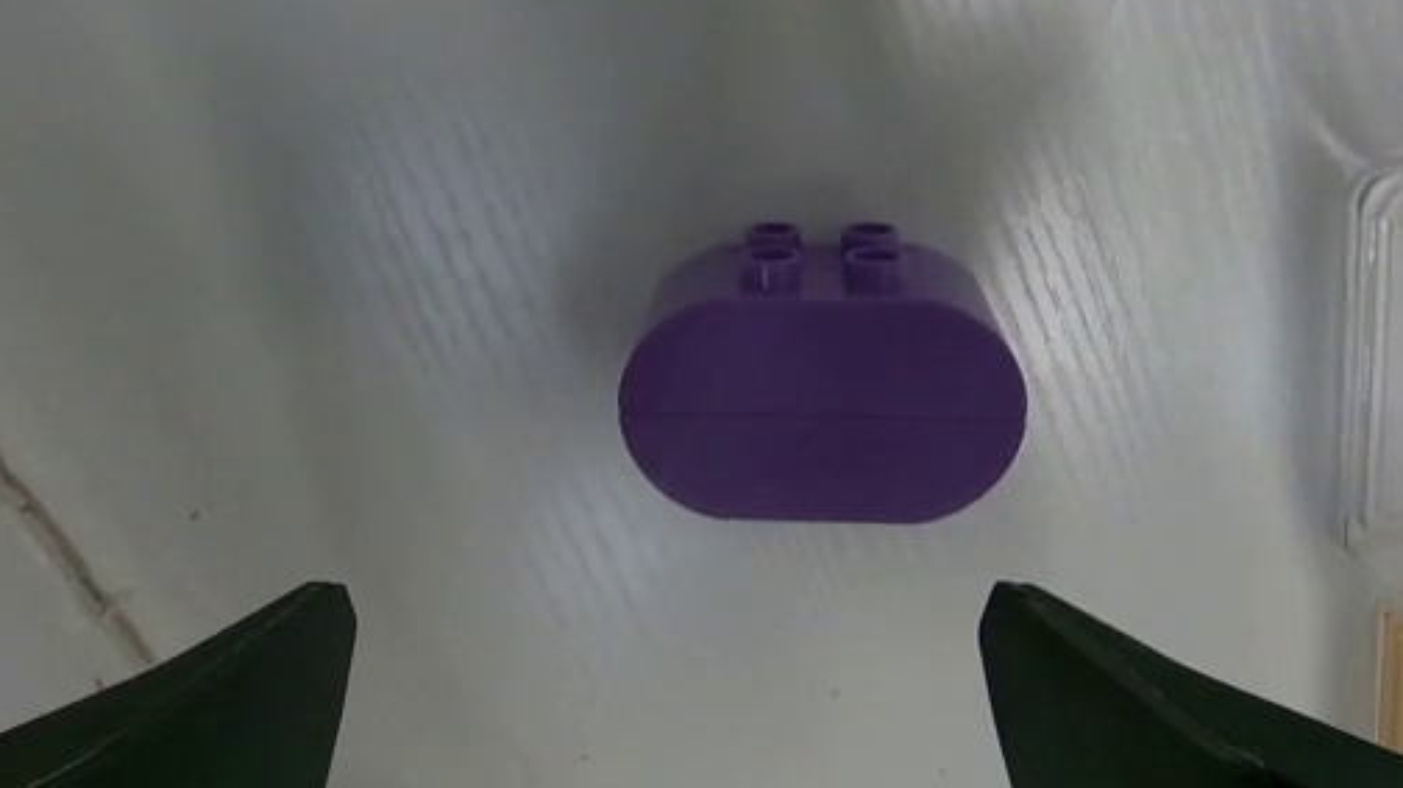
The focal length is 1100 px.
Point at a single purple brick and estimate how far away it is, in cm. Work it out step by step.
Position in the image: (822, 391)
Edges: (622, 374), (1020, 374)
Size in pixels = 1020 - 622 = 398 px
Physical size: about 5.9 cm
Depth = focal length * physical size / size in pixels = 1100 * 5.9 / 398 = 16.3 cm
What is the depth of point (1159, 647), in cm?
21.6
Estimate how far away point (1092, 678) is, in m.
0.110
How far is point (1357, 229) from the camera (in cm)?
17.7
